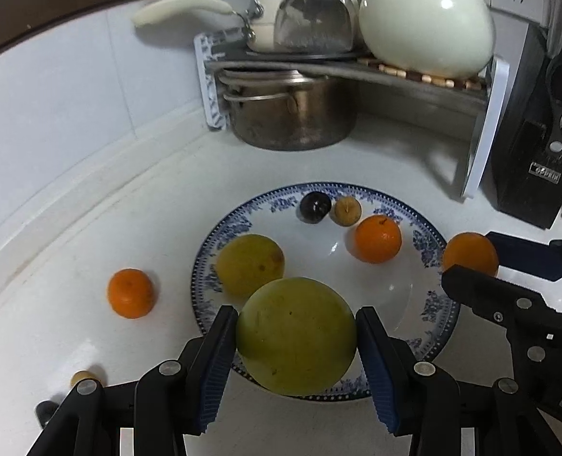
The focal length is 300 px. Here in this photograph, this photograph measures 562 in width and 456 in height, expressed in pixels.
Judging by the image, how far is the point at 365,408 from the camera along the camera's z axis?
15.3 cm

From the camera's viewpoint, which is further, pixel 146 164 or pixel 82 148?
pixel 146 164

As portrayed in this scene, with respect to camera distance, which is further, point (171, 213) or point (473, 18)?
point (171, 213)

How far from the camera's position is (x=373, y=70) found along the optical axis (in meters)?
0.27

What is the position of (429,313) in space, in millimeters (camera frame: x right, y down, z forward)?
(107, 62, 187)

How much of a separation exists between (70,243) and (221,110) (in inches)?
11.67

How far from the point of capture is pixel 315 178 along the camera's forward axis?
0.34m

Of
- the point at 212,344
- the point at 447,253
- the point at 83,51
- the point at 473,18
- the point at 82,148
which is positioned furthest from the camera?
the point at 82,148

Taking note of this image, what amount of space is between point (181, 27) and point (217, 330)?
0.43 m

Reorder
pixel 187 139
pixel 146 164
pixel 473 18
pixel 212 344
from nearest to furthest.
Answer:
pixel 212 344, pixel 473 18, pixel 146 164, pixel 187 139

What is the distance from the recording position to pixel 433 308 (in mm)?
190

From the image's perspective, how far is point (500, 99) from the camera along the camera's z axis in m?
0.19

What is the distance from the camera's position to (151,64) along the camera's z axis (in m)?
0.34

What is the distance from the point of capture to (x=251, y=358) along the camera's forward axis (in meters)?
0.10

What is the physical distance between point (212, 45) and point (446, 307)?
432mm

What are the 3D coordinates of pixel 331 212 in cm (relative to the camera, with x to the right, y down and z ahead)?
(4.9, -1.5, 28.5)

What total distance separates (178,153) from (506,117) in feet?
1.54

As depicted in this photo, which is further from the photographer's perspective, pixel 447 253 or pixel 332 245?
pixel 332 245

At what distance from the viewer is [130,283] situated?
0.662ft

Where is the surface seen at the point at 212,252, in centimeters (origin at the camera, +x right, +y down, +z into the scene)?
(-5.9, 2.1, 24.7)

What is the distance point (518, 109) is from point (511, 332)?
295 mm

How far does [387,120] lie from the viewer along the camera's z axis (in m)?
0.47

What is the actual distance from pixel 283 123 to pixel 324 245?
187 mm
